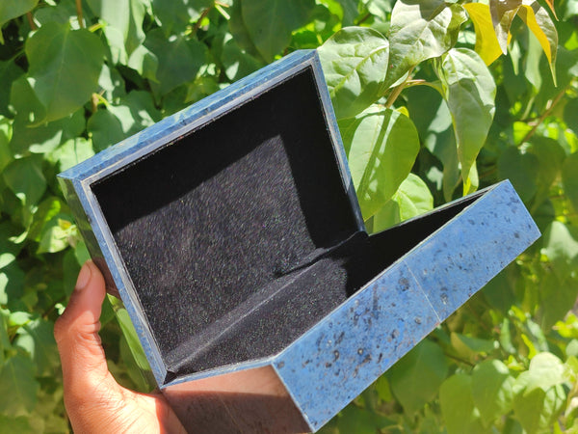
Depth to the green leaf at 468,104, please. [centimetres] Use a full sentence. The green leaf at 468,104 has a depth from the camera of 50.7 cm.
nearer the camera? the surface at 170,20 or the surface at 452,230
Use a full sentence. Of the surface at 170,20 and the surface at 452,230, nearest the camera position is the surface at 452,230.
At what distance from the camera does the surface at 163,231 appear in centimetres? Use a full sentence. The camera is separated from the surface at 163,231 by 52.3 cm.
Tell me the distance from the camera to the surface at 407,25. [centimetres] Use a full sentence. The camera is separated from the surface at 407,25 by 48.5 cm.
